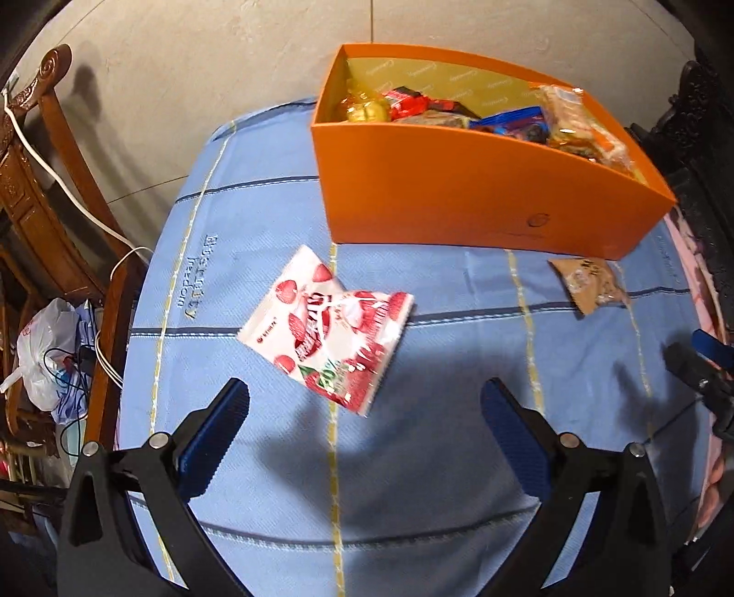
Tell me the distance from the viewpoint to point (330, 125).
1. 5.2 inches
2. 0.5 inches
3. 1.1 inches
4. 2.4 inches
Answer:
1. 5.2 inches
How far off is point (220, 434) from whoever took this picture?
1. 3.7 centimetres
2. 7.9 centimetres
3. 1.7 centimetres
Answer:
2. 7.9 centimetres
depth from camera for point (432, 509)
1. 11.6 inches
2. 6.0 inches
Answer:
2. 6.0 inches
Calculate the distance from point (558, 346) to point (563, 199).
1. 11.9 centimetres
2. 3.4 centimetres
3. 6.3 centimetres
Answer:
1. 11.9 centimetres
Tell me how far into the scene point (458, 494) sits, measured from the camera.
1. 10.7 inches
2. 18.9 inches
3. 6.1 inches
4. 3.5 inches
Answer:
3. 6.1 inches
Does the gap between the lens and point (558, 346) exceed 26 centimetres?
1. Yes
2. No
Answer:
2. No
